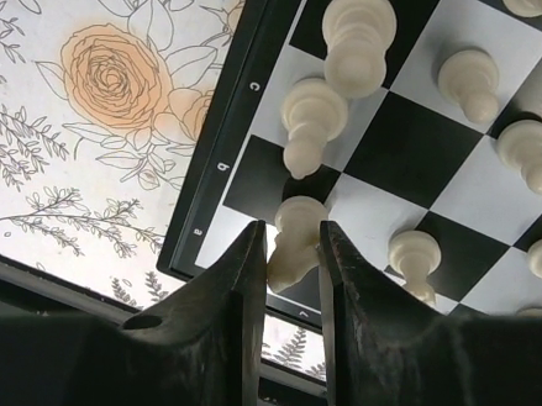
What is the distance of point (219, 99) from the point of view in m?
0.15

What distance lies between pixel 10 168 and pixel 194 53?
0.10 meters

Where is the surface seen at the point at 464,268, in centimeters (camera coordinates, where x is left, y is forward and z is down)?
(-6.8, 16.9, 2.3)

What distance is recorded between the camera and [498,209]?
15.2 centimetres

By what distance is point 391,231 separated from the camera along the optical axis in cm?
16.5

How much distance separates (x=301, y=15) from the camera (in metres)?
0.13

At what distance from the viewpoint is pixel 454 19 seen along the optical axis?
0.12m

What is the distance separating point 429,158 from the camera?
0.15 metres

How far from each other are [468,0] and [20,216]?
0.20 m

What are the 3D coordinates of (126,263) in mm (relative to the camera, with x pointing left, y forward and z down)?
(65, 224, 27)

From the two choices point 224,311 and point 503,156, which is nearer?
point 224,311

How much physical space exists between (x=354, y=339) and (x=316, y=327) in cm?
12.9

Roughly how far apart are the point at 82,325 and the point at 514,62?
127 millimetres

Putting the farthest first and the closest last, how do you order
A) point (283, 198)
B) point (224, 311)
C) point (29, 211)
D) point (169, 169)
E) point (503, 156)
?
point (29, 211), point (169, 169), point (283, 198), point (503, 156), point (224, 311)

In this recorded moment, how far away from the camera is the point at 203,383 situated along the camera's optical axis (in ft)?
0.21

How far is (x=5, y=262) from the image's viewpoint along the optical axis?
0.24m

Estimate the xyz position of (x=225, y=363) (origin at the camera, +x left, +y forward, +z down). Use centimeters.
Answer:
(0.7, 8.1, 2.6)

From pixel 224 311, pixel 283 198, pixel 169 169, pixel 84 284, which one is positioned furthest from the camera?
pixel 84 284

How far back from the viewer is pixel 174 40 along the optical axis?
157 mm

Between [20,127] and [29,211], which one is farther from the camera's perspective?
[29,211]

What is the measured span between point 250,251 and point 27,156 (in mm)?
124

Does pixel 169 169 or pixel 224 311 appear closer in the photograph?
pixel 224 311

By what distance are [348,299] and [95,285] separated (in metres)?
0.18
